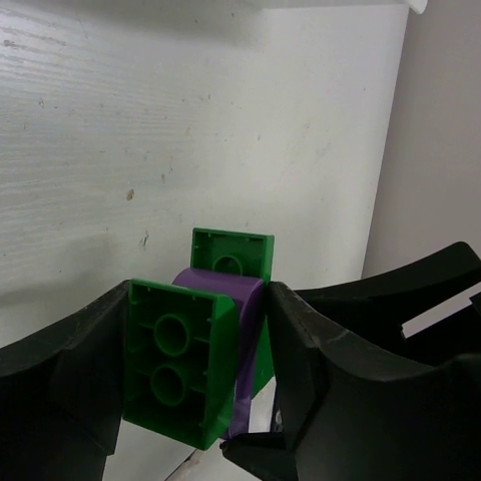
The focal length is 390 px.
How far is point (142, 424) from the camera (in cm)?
12.1
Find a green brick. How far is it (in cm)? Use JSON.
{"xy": [182, 335], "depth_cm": 12.7}
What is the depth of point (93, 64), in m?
0.157
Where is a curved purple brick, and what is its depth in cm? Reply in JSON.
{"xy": [245, 290], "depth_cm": 13.3}
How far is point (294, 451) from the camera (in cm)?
10.6
